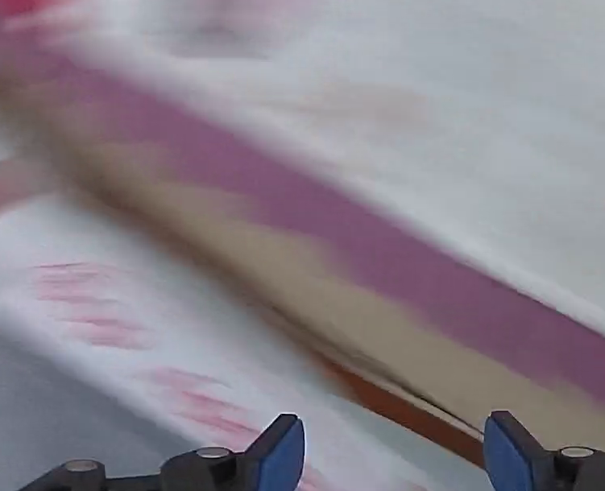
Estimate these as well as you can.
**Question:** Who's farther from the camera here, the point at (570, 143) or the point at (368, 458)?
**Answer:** The point at (368, 458)

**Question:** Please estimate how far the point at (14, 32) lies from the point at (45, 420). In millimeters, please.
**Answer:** 385 mm

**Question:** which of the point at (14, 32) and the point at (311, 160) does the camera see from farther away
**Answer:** The point at (14, 32)

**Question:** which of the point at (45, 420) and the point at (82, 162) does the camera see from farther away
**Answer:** The point at (82, 162)

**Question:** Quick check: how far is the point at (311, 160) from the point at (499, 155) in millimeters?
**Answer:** 119 mm

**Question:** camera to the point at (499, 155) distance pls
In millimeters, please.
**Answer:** 288 mm

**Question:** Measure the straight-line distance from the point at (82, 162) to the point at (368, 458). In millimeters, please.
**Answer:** 335 mm

